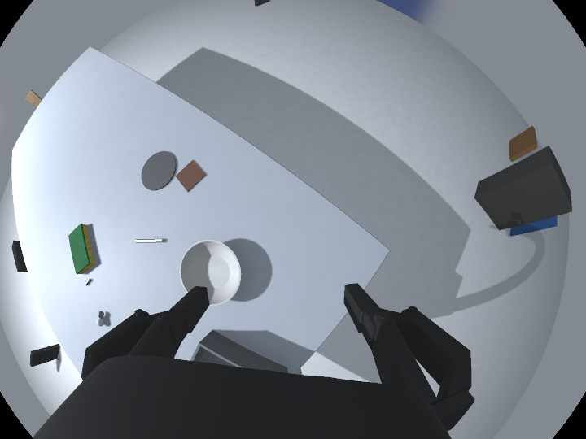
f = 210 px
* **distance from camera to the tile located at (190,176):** 16.3in
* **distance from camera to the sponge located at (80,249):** 13.5in
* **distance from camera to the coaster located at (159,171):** 16.2in
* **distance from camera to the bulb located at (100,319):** 12.6in
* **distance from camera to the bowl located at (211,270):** 14.9in
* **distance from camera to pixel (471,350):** 44.2in
